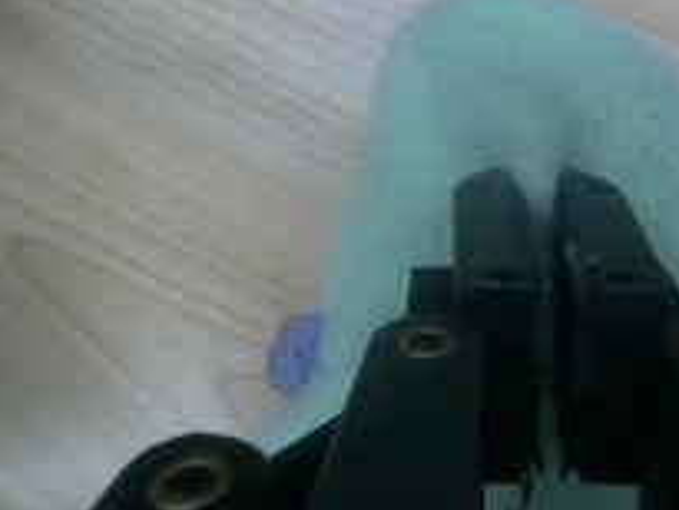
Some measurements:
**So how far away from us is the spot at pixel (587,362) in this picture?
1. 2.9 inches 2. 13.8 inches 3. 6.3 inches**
1.

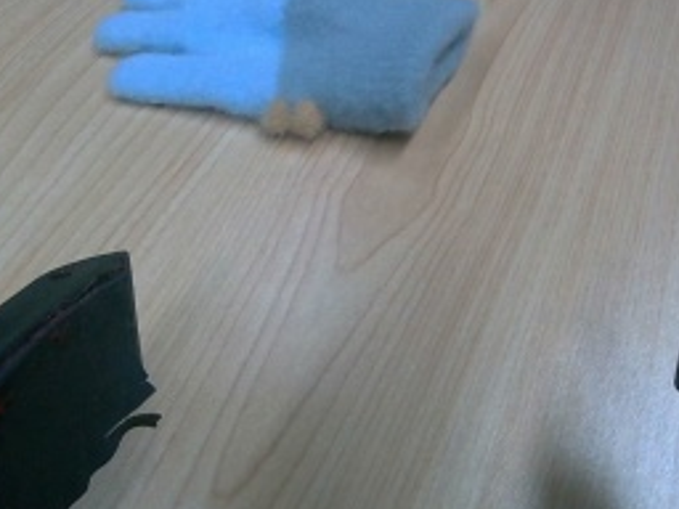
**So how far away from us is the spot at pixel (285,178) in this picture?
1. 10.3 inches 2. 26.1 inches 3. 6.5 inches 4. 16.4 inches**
3.

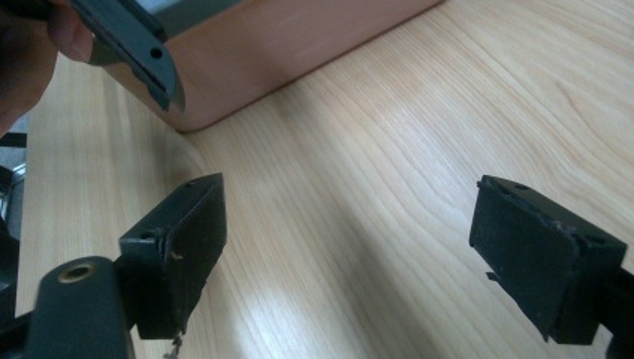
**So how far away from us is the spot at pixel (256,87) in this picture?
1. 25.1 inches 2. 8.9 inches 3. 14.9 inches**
2.

